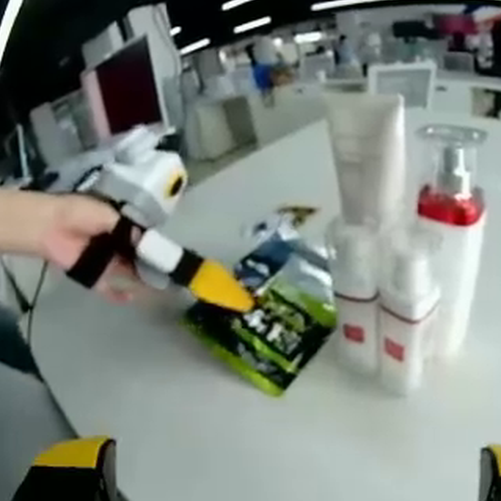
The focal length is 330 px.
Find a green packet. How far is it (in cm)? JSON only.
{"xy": [269, 344], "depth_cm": 26.4}
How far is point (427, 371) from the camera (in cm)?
22.8
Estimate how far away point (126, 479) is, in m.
0.203
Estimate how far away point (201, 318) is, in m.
0.283
